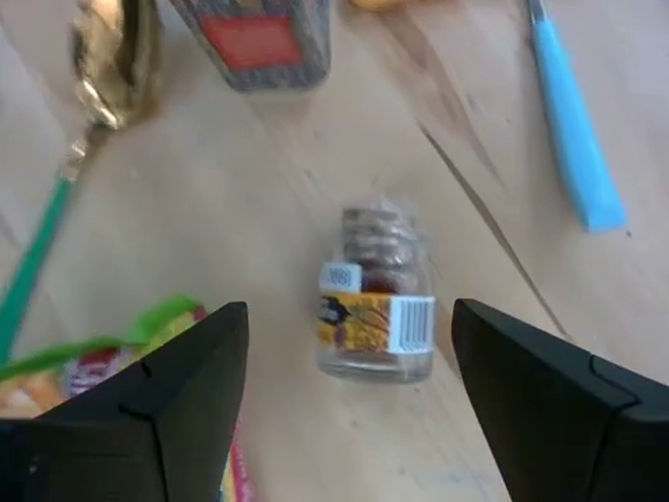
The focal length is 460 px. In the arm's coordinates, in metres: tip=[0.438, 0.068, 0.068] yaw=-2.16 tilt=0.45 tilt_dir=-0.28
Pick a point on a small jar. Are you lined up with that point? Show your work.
Small jar: at (375, 314)
Going straight down, the gripper lands at: (367, 315)
Error right in the image ≈ 0.002 m
Error up in the image ≈ 0.000 m
Image right, in the arm's axes = (cos(yaw), sin(yaw)) = (cos(-2.16), sin(-2.16)) = (-0.556, -0.831)
Image up, in the arm's axes = (-sin(yaw), cos(yaw)) = (0.831, -0.556)
Move = error right · image right + error up · image up = 0.002 · (-0.556, -0.831) + 0.000 · (0.831, -0.556) = (-0.001, -0.002) m
New position = tip + move = (0.438, 0.068) + (-0.001, -0.002) = (0.437, 0.066) m
Length of the move = √((-0.001)² + (-0.002)²) = 0.002 m
Lined up (within 0.02 m)? 0.002 < 0.02, so yes
